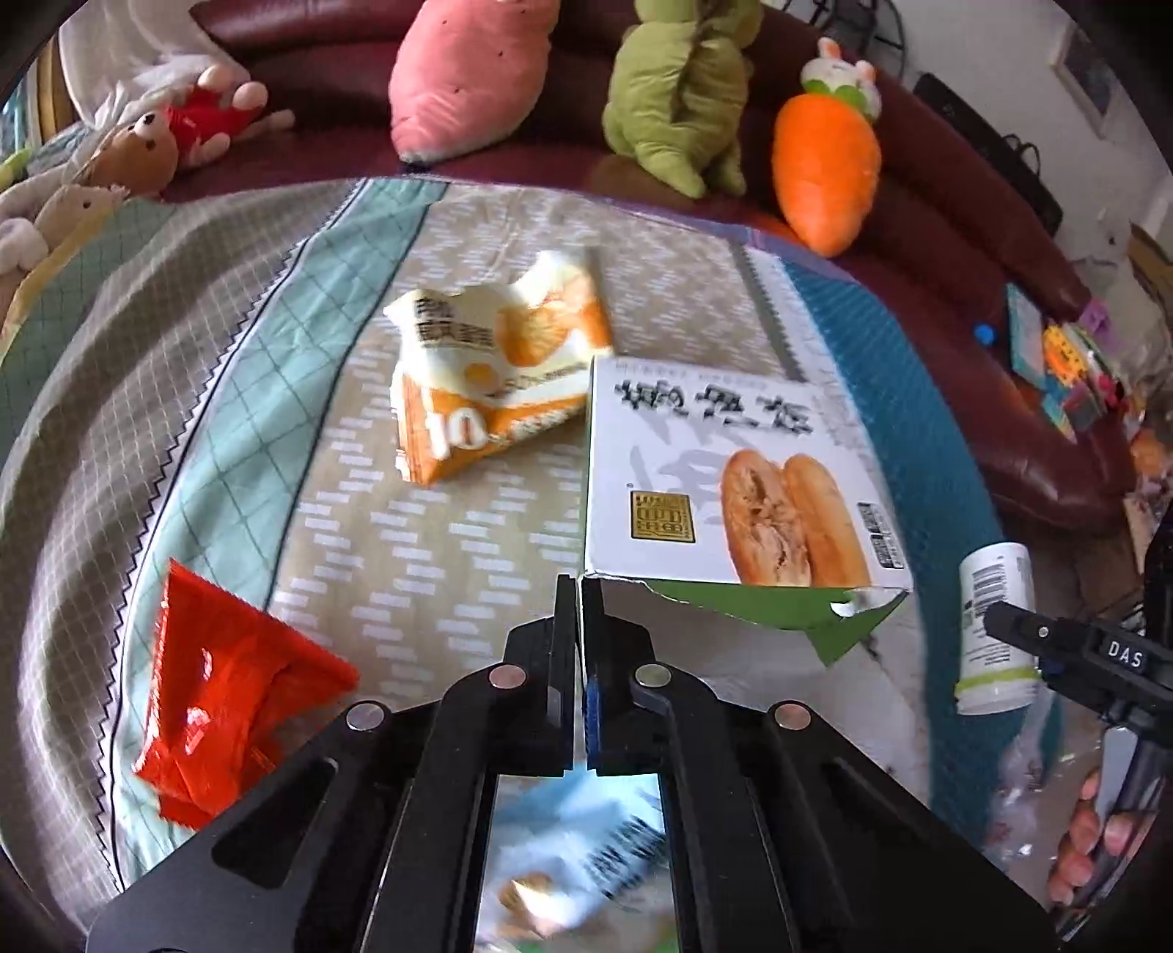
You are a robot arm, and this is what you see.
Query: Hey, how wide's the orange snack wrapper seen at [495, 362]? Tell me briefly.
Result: 10.7 cm or so.
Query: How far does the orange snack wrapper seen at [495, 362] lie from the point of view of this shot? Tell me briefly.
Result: Around 19.9 cm.
